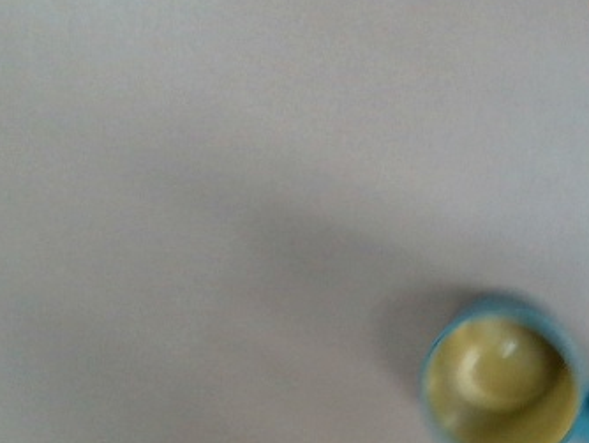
**How far back from the lens is point (270, 230)? Roughly is fine.**
Point (270, 230) sits about 47 cm away.

**camera distance: the cup less than point (147, 62)? Write "skip" for anything that's not in the picture.**
Yes.

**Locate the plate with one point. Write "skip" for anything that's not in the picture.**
skip

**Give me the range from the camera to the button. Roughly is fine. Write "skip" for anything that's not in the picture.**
skip

